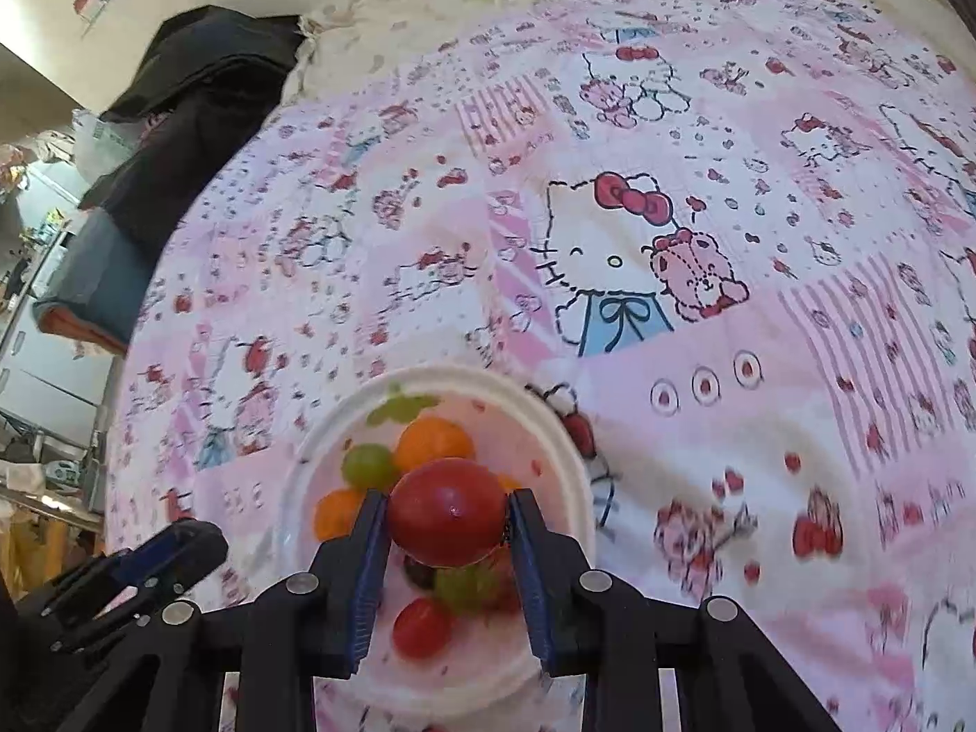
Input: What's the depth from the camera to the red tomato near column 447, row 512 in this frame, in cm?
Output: 10.5 centimetres
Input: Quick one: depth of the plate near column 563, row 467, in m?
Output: 0.199 metres
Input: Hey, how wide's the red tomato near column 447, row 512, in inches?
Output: 1.2 inches
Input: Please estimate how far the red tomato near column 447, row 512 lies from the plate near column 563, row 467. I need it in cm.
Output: 10.9 centimetres
